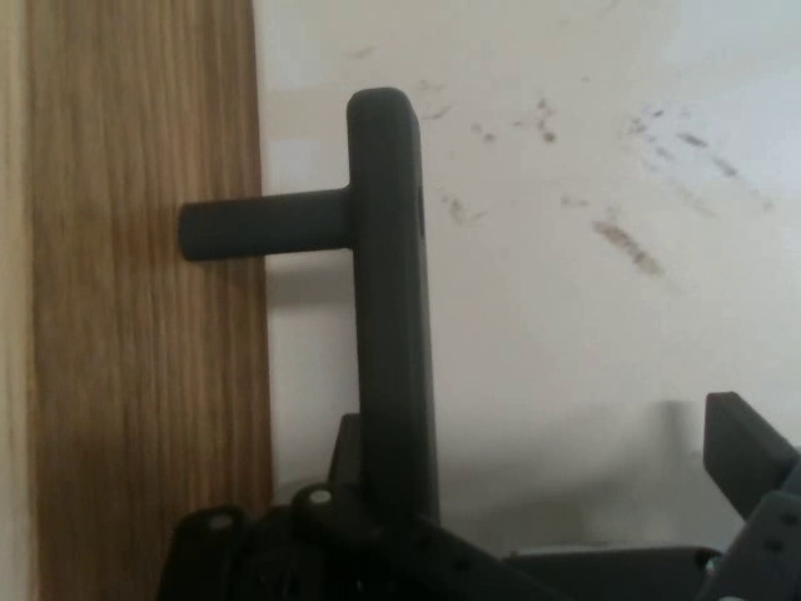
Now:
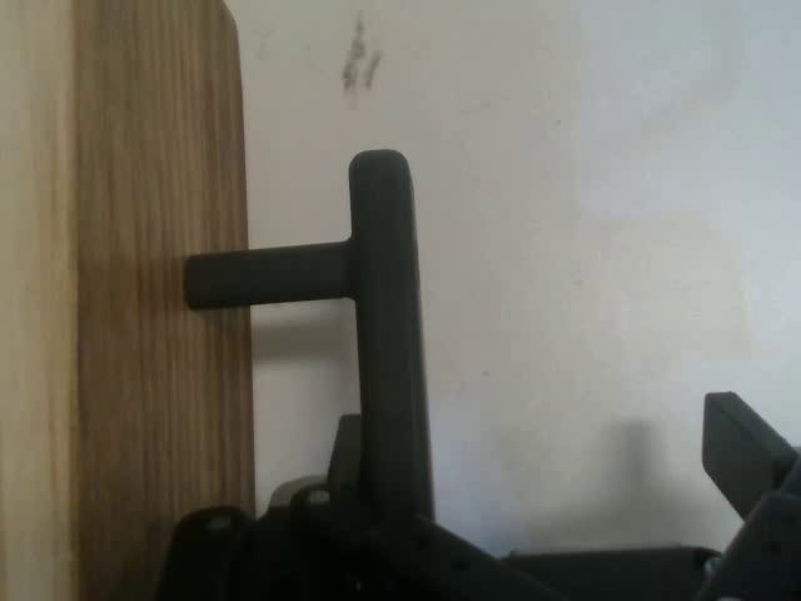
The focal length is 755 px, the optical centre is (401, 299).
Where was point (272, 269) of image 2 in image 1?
moved
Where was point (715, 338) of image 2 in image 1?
out of view
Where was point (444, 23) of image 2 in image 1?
out of view
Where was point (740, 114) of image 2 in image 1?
out of view
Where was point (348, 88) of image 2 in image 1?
out of view
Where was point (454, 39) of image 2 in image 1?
out of view
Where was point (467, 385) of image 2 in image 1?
out of view
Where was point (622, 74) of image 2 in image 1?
out of view
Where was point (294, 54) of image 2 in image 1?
out of view
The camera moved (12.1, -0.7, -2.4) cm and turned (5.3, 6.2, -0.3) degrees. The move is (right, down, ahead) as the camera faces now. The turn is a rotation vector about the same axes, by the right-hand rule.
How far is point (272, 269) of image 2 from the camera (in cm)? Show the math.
Same point in image 1: it moved, so can't triangulate
Depth by eye ≈ 16.8 cm
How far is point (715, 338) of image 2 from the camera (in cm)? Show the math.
Same point in image 1: out of view, so can't triangulate
Depth by eye ≈ 23.8 cm
